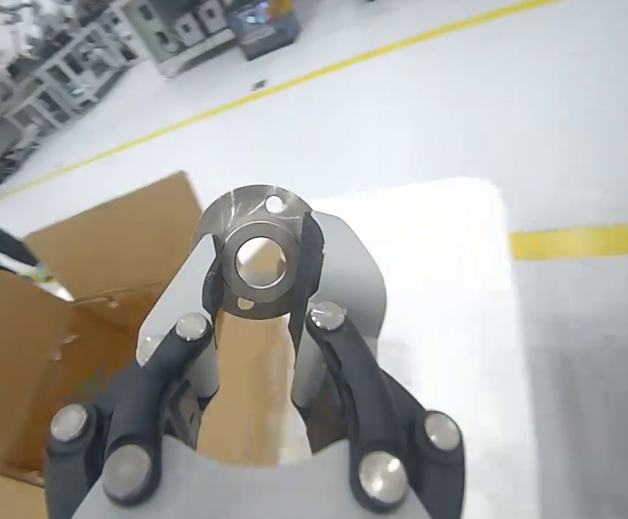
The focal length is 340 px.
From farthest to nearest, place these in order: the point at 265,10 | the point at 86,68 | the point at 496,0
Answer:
the point at 86,68 → the point at 265,10 → the point at 496,0

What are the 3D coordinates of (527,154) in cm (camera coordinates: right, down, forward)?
(76.1, -37.6, 126.7)

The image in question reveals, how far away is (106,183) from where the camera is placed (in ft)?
8.31

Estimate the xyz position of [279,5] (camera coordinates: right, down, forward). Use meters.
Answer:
(-0.258, -1.960, 2.450)

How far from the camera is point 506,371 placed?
1.233 feet

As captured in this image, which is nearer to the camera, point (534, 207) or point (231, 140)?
point (534, 207)

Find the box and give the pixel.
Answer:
(37, 342)

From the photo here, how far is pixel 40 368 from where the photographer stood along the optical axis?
1.390ft

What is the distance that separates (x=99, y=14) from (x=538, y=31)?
5.49 m

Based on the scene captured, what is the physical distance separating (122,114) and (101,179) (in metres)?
1.25

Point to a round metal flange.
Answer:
(276, 210)

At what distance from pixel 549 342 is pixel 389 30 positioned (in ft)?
6.91

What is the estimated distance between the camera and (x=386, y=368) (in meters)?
0.42

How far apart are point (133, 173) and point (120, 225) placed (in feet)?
8.08

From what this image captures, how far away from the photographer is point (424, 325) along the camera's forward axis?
434 millimetres

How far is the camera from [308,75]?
7.298ft

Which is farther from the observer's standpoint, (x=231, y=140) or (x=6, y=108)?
(x=6, y=108)

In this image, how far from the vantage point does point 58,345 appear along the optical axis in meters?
0.45

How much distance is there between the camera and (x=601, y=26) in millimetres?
1485
